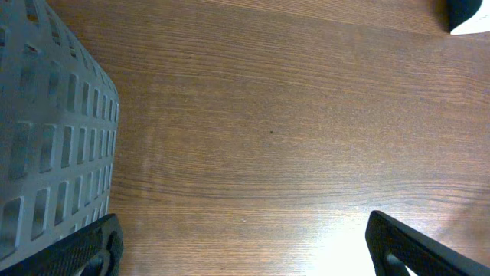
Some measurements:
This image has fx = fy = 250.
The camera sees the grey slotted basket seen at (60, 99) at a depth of 14.8 centimeters.
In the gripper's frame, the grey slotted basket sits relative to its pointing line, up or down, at 2.8 centimeters up.
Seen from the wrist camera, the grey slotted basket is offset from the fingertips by 11.1 centimeters left.
